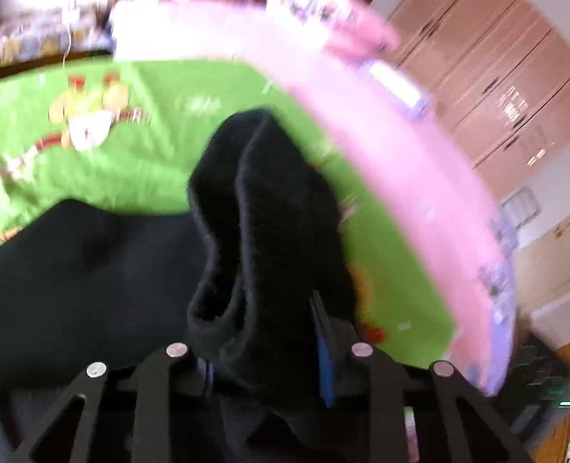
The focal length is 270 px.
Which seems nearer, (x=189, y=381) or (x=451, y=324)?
(x=189, y=381)

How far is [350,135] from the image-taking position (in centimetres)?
64.6

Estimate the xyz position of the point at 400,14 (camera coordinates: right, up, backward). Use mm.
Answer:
(1139, 2060, -1834)

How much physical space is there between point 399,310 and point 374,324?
0.048 metres

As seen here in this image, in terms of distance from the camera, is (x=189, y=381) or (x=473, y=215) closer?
(x=189, y=381)

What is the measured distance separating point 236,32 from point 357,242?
0.854 meters

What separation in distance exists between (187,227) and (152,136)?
4.89 inches

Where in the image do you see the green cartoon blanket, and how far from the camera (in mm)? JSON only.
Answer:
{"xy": [50, 153], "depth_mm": 167}

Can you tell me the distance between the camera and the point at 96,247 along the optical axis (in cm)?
13.5

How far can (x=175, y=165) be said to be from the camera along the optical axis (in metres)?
0.230

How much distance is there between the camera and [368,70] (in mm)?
1221

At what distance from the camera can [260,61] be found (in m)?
0.661

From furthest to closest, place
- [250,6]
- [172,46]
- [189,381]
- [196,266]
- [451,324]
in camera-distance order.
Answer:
[250,6], [172,46], [451,324], [196,266], [189,381]

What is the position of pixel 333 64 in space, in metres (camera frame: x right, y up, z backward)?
(0.209, 0.696, -0.988)

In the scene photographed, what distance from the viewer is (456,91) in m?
1.787

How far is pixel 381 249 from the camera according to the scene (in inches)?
12.35

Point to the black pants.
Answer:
(267, 223)

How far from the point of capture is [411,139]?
3.068 ft

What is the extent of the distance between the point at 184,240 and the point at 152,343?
0.225ft
